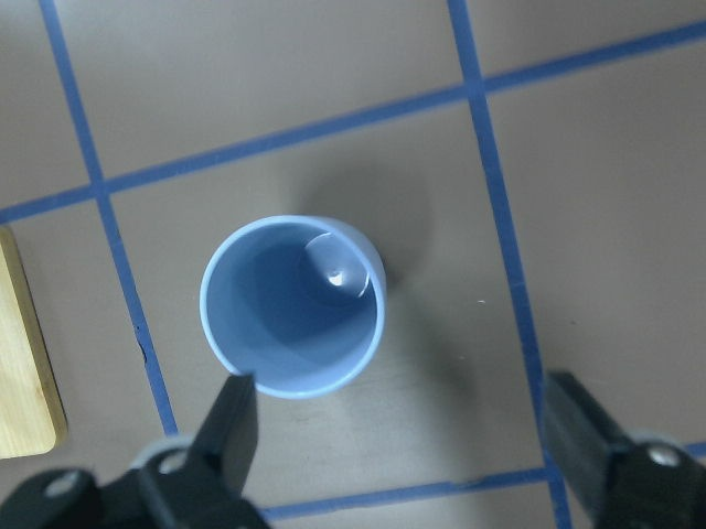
The camera is separated from the spot at pixel [264, 186] by 312 millimetres.
As the crow flies, the spot at pixel [585, 207] to the spot at pixel [264, 186] is 187 millimetres.
Measured from the camera, the spot at pixel [416, 53] is 289 millimetres away.
